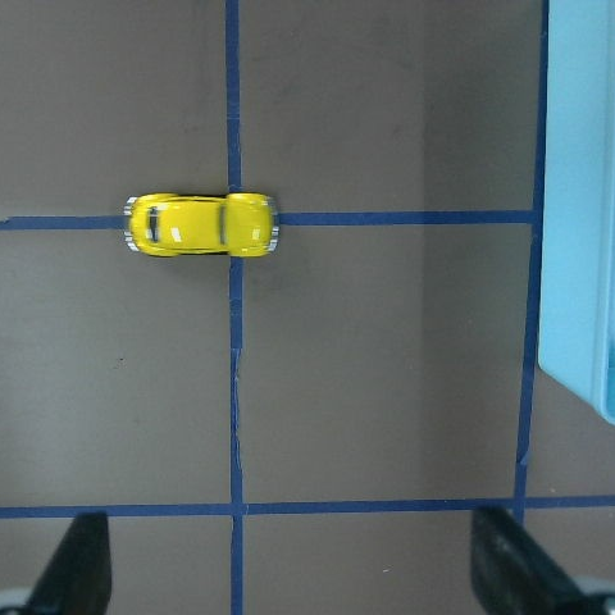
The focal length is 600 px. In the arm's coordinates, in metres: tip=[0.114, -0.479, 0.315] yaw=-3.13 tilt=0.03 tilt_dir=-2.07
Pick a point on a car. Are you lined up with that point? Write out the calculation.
Car: at (167, 223)
Going straight down, the gripper lands at: (252, 346)
Offset right in the image ≈ -0.062 m
Offset up in the image ≈ 0.098 m
Image right, in the arm's axes = (cos(yaw), sin(yaw)) = (cos(-3.13), sin(-3.13)) = (-1.000, -0.012)
Image up, in the arm's axes = (-sin(yaw), cos(yaw)) = (0.012, -1.000)
Move = offset right × image right + offset up × image up = -0.062 × (-1.000, -0.012) + 0.098 × (0.012, -1.000) = (0.063, -0.097) m
Goal = tip + move = (0.114, -0.479) + (0.063, -0.097) = (0.177, -0.576) m
Length of the move = √(0.063² + (-0.097)²) = 0.116 m
Lined up (within 0.02 m)? 0.116 ≥ 0.02, so no
